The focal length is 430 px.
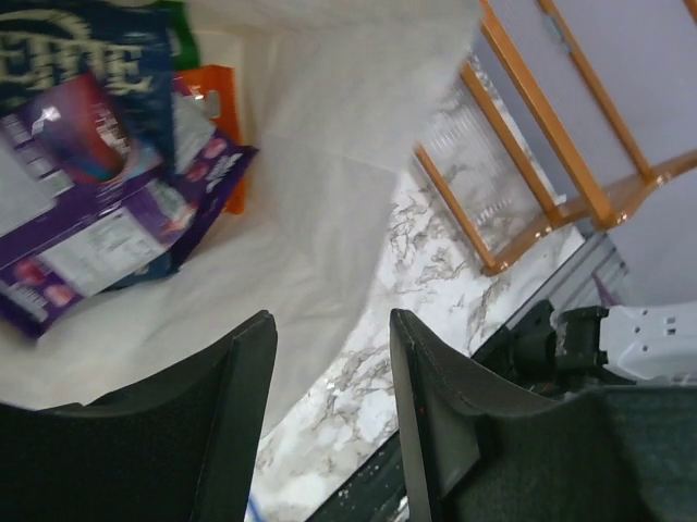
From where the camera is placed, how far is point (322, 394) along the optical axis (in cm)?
42.7

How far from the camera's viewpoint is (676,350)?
1.173 feet

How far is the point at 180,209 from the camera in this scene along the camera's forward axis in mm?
303

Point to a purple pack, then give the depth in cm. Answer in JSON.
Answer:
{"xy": [98, 239], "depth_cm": 27.9}

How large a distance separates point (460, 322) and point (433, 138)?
250mm

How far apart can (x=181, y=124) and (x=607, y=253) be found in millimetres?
676

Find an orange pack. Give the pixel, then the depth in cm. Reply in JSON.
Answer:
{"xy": [212, 109], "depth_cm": 34.6}

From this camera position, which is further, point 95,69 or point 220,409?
point 95,69

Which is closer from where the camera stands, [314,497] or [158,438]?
[158,438]

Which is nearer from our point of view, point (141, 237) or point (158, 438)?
point (158, 438)

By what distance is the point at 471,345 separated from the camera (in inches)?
20.83

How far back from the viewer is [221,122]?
0.354m

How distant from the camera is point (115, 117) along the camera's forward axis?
0.273 m

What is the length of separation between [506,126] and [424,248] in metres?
0.252

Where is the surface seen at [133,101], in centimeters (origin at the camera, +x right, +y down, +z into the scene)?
(-14.5, -11.0, 28.0)

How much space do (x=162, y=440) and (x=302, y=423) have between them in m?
0.373

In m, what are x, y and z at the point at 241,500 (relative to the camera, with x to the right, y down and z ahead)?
(-0.027, 0.057, 0.102)

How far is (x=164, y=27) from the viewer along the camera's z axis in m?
0.286

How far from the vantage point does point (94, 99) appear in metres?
0.264
